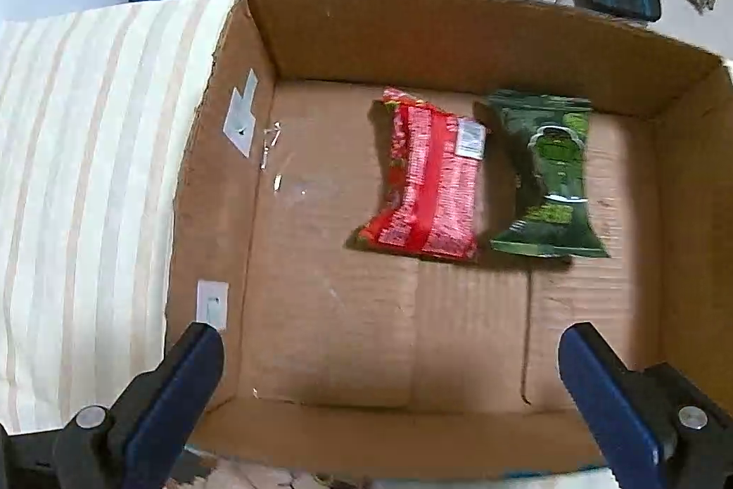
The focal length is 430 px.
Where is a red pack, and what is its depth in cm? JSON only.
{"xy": [434, 147], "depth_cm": 27.7}
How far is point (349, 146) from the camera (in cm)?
30.5
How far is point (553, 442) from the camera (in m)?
0.201
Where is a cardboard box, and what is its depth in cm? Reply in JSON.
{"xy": [364, 363], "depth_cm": 27.4}
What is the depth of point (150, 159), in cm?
31.0
